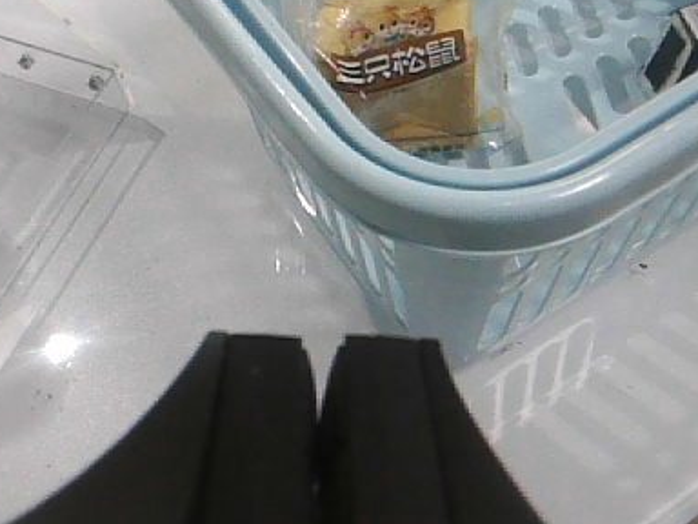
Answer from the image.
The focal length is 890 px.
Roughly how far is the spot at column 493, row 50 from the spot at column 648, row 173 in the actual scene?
265 millimetres

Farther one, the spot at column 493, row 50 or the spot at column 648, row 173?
the spot at column 493, row 50

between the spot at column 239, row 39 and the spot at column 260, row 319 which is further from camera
the spot at column 260, row 319

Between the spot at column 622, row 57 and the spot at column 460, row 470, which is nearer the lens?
the spot at column 460, row 470

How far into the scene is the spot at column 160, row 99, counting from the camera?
488 millimetres

